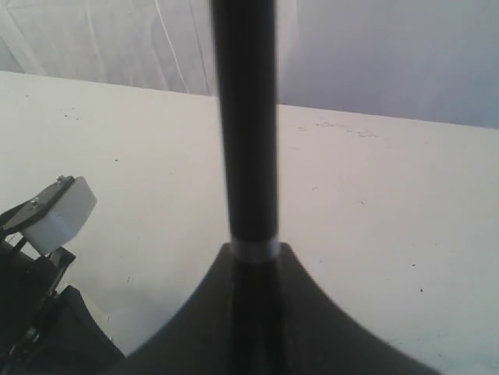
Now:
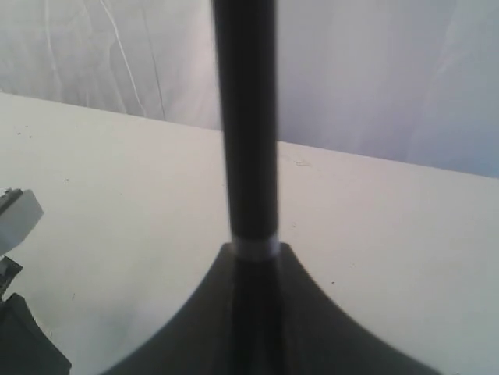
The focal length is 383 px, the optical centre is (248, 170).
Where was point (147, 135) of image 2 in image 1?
[194, 112]
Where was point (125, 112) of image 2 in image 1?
[166, 89]
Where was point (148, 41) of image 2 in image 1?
[190, 12]
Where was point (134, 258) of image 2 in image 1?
[188, 240]
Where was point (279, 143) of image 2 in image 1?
[336, 113]
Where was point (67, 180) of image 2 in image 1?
[116, 161]
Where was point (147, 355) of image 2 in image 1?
on the gripper
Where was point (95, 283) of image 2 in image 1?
[150, 266]
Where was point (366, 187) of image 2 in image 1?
[440, 157]
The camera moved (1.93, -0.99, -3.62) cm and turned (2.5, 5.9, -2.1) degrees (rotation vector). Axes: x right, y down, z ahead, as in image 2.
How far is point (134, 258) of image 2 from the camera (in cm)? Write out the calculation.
Same point in image 1: (188, 240)
Lens distortion: small
With the camera's turn undone = (188, 240) rotated by (-2.5, -5.9, 2.1) degrees = (143, 256)
Disparity in x = 143 - 134 = 9 px, too small to triangulate
Estimated depth ~ 41.5 cm
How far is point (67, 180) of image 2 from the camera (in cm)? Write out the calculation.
Same point in image 1: (116, 161)
Lens distortion: small
With the camera's turn undone = (116, 161) rotated by (-2.5, -5.9, 2.1) degrees = (70, 172)
Disparity in y = 172 - 180 = -8 px, too small to triangulate
Estimated depth ~ 49.8 cm
